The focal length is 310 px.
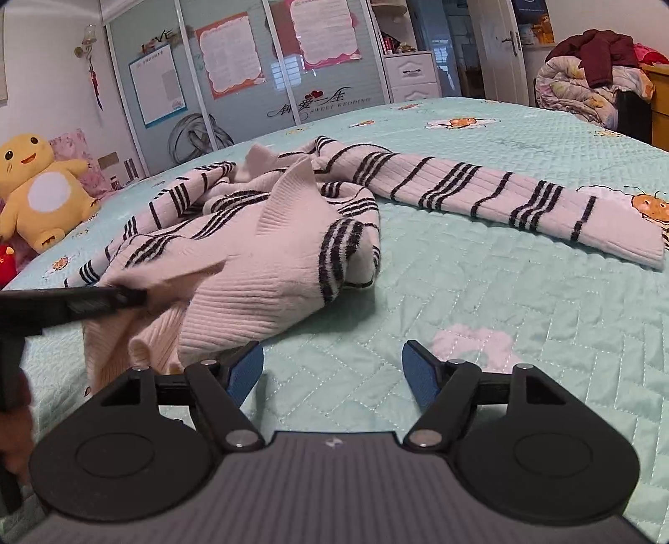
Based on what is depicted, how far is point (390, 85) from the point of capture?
193.5 centimetres

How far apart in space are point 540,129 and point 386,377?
640 mm

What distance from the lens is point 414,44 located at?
6.568ft

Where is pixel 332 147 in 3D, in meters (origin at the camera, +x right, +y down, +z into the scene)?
(-0.006, -0.183, 0.429)

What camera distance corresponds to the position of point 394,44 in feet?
6.04

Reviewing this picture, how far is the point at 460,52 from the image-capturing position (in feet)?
9.61

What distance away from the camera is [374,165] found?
0.32 m

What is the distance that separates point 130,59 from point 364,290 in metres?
2.80

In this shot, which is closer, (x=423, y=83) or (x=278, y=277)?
(x=278, y=277)

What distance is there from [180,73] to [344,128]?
6.081 ft

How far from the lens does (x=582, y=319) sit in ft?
0.42

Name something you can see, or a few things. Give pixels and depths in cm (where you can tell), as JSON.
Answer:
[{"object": "yellow plush toy", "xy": [42, 188]}, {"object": "wooden cabinet", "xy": [659, 109]}, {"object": "mint bedspread", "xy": [502, 293], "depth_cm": 16.6}]

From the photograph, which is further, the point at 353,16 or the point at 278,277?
the point at 353,16

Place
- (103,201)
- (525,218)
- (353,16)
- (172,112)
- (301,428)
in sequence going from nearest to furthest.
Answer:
(301,428)
(525,218)
(103,201)
(353,16)
(172,112)

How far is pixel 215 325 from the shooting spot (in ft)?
0.48

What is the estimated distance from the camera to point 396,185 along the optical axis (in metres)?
0.31

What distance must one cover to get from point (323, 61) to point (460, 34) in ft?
7.78

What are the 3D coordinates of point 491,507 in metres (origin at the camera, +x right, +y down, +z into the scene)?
(0.025, 0.038, 0.036)
